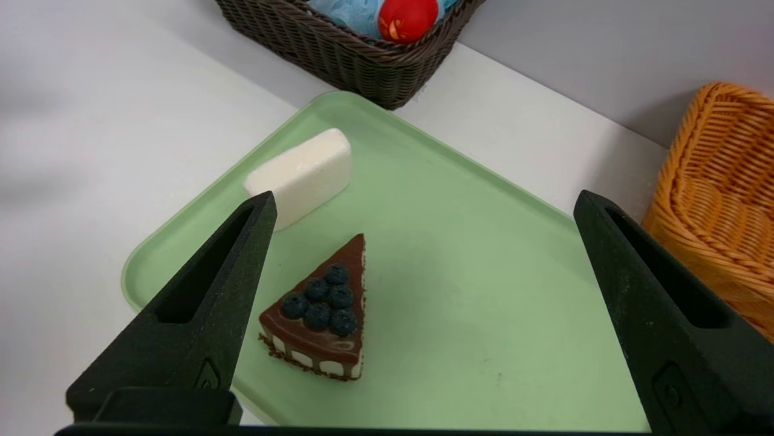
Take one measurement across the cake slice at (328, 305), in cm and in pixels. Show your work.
Real size ≈ 5.7 cm
Edges: (273, 303), (364, 307)
Apparent size = √((364 − 273)² + (307 − 303)²) = 91 px
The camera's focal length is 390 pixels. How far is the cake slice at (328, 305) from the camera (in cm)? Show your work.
Depth = focal length × real size / apparent size = 390 × 5.7 / 91 = 24.4 cm
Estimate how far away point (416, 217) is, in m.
0.343
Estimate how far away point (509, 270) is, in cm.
32.5
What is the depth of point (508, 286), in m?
0.317
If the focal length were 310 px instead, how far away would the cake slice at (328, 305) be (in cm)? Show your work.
Depth = focal length × real size / apparent size = 310 × 5.7 / 91 = 19.4 cm
